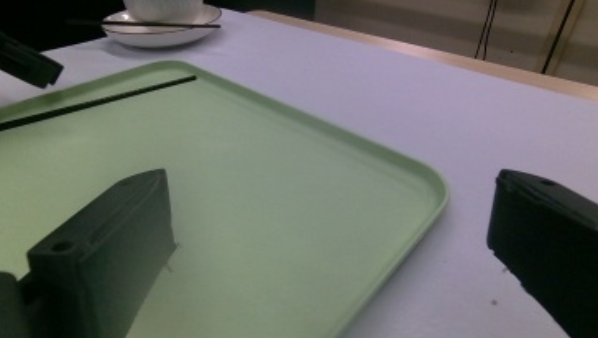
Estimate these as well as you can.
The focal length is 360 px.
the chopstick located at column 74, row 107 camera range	0.357 m
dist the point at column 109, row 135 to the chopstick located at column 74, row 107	0.077 m
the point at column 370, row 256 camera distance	0.208 m
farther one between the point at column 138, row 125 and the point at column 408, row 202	the point at column 138, row 125
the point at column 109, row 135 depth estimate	0.316 m
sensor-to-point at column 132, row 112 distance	0.348 m
